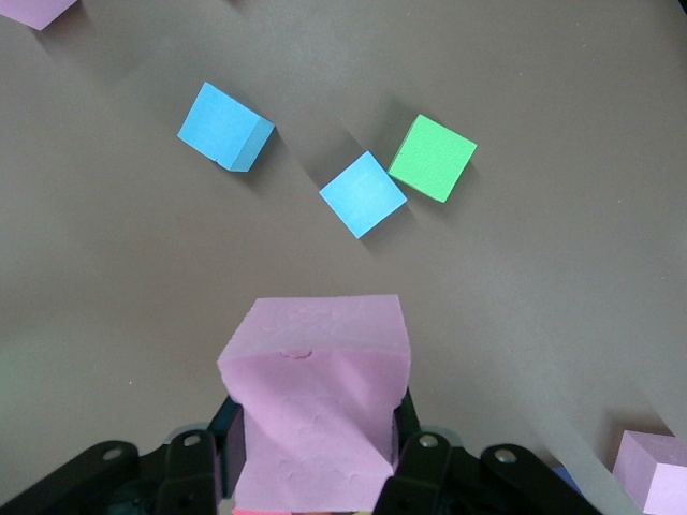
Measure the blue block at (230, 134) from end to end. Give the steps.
True size ≈ 7.6 cm
Endpoints: (191, 109), (258, 152)
Size in the image = √((258 − 191)² + (152 − 109)²) = 80 px
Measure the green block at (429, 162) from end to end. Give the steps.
True size ≈ 6.0 cm
Endpoints: (416, 188), (448, 128)
Size in the image = √((448 − 416)² + (188 − 128)²) = 68 px
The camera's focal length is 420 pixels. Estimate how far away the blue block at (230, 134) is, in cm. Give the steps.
Distance = focal length × true size ÷ size in the image = 420 × 7.6 ÷ 80 = 39.9 cm
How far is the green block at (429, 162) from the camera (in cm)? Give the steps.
Distance = focal length × true size ÷ size in the image = 420 × 6.0 ÷ 68 = 37.1 cm
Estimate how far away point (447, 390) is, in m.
0.495
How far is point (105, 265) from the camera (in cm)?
49.2
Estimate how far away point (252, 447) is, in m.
0.137
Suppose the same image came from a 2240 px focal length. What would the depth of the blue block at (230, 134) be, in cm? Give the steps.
Distance = focal length × true size ÷ size in the image = 2240 × 7.6 ÷ 80 = 212.8 cm
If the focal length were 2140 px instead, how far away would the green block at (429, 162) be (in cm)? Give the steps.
Distance = focal length × true size ÷ size in the image = 2140 × 6.0 ÷ 68 = 188.8 cm
